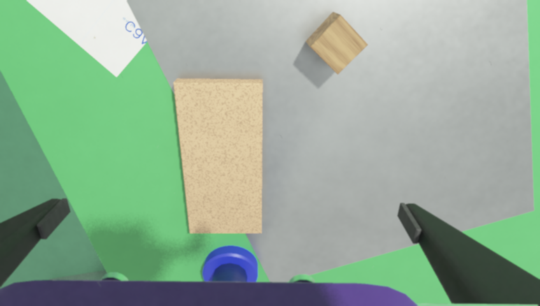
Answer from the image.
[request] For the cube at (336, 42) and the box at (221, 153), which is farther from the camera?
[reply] The box is further.
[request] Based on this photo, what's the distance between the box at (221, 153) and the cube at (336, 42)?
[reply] Straight line: 201 mm.
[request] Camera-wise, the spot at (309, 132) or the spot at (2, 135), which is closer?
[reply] The spot at (309, 132), by the look of it.
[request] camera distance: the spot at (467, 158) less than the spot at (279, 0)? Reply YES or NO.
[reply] NO
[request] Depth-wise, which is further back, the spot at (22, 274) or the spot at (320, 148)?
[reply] It's the spot at (22, 274).
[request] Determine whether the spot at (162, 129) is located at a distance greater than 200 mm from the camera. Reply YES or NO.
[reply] YES
